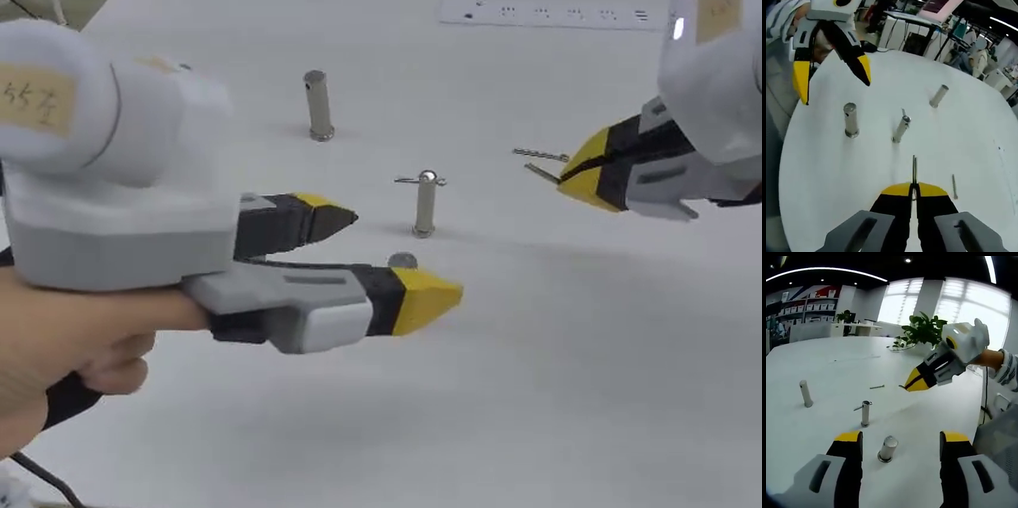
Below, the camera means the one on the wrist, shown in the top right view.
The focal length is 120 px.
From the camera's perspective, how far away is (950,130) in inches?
10.81

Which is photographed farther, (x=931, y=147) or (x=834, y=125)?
(x=931, y=147)

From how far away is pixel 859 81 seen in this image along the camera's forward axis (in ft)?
0.974

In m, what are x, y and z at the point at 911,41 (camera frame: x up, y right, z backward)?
(1.618, 0.302, -1.905)

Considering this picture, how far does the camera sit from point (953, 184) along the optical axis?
0.637 feet

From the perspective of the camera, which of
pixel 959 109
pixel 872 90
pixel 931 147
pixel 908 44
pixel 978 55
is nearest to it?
pixel 931 147

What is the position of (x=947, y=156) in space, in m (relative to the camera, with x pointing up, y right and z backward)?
(-0.063, 0.115, -0.230)

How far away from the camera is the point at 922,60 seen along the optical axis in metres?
0.480

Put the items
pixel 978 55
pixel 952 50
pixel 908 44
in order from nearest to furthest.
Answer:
1. pixel 978 55
2. pixel 952 50
3. pixel 908 44

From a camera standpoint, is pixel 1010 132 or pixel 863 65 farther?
pixel 1010 132

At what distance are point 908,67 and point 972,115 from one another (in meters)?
0.279

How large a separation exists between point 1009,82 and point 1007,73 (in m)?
1.128

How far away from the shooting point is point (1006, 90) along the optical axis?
2.167 meters

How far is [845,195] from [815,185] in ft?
0.170

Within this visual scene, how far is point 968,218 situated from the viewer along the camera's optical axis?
4.2 centimetres

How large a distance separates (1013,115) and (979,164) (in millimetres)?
717

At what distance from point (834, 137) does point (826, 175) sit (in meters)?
0.069

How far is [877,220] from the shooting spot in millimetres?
51

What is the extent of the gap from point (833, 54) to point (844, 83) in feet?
0.666

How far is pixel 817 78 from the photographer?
27.1 centimetres

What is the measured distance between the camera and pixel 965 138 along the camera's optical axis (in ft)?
0.893

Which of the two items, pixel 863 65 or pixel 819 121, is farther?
pixel 819 121

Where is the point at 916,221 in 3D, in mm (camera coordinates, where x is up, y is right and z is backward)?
(-150, 32, -146)
